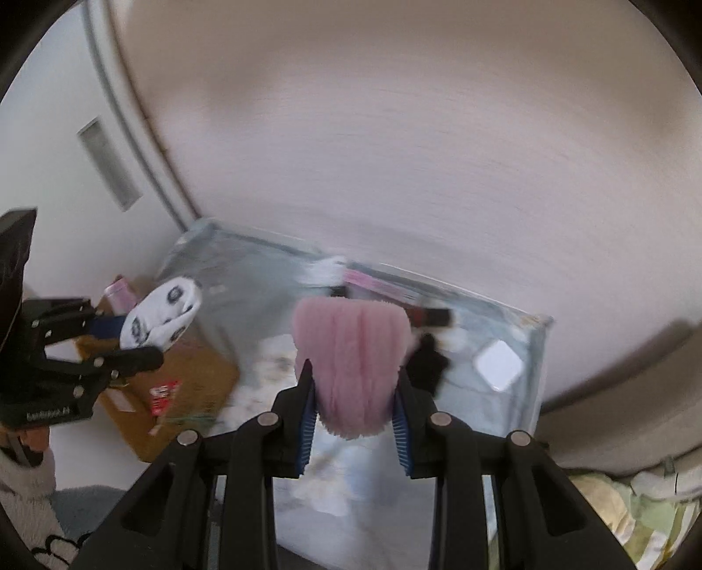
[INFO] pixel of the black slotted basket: Not in this picture.
